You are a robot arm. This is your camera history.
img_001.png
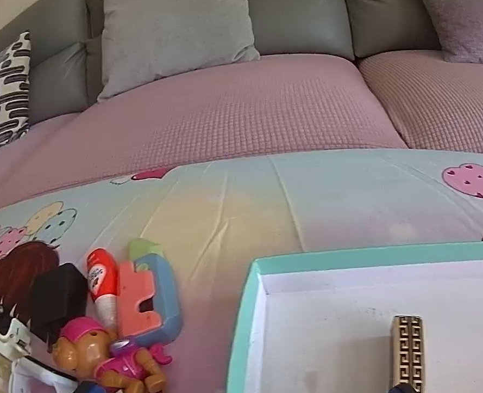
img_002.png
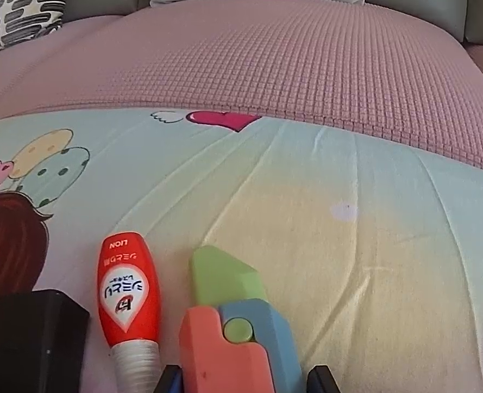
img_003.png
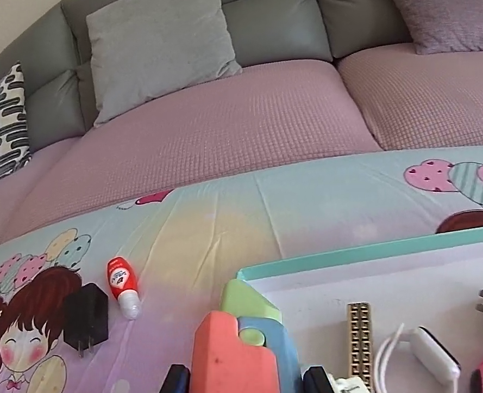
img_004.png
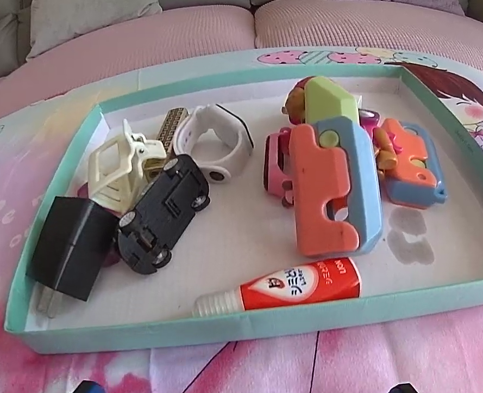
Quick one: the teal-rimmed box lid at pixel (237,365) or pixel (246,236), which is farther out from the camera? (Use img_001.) Pixel (246,236)
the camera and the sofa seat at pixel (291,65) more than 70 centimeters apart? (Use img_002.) Nope
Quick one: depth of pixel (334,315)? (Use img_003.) Approximately 21.7 centimeters
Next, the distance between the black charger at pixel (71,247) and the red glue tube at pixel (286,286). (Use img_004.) Approximately 10.8 centimeters
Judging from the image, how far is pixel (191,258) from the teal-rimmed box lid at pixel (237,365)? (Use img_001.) Approximately 11.5 centimeters
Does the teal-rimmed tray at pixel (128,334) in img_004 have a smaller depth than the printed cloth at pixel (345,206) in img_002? Yep
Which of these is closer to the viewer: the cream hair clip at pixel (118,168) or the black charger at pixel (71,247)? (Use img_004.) The black charger
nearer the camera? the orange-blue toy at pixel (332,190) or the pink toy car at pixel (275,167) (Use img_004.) The orange-blue toy
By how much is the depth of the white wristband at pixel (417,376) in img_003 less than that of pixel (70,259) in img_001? 11.8 centimeters
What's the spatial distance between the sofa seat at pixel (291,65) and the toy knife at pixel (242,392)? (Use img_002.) Approximately 30.2 centimeters
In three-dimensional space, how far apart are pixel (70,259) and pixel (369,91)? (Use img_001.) Approximately 54.1 centimeters
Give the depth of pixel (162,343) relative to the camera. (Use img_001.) Approximately 18.5 centimeters
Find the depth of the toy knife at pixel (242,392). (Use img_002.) Approximately 9.1 centimeters
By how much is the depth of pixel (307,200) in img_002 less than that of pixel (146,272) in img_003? 14.6 centimeters
